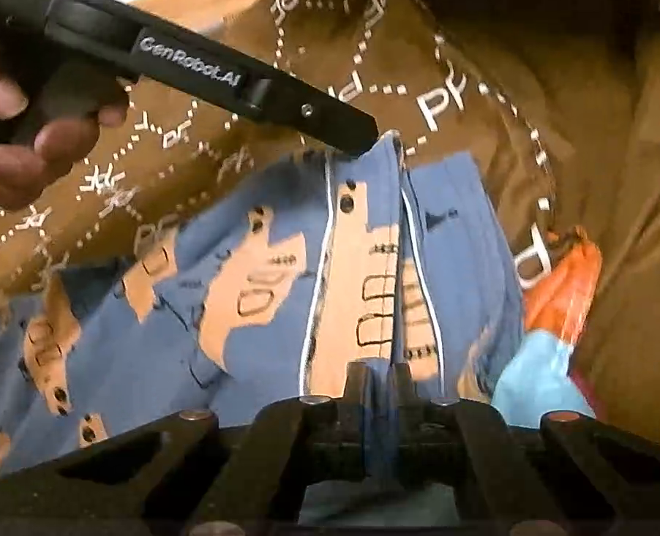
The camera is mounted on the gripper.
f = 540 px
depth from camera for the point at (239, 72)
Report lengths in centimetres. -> 18.4 centimetres
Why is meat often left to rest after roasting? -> So it keeps its juices
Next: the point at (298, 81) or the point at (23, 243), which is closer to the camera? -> the point at (298, 81)
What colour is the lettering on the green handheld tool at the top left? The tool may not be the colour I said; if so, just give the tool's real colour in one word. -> Black
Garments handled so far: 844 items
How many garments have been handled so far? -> So far, 844 garments have been handled.
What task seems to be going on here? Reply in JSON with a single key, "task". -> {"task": "handling a printed garment with grippers, perhaps to fold or straighten it"}
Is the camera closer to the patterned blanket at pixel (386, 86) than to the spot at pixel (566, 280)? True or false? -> false
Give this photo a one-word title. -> Laundry
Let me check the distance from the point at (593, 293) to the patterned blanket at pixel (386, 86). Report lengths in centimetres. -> 17.1 centimetres
